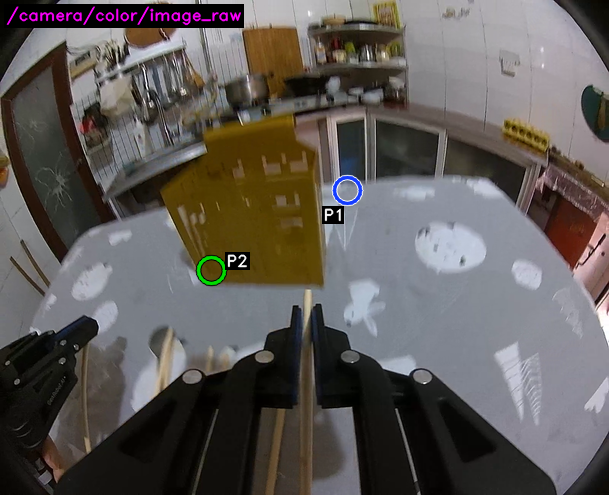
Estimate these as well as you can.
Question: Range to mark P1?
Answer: About 38.8cm

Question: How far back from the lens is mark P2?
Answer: About 26.1cm

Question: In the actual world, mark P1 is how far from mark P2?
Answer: About 25.6cm

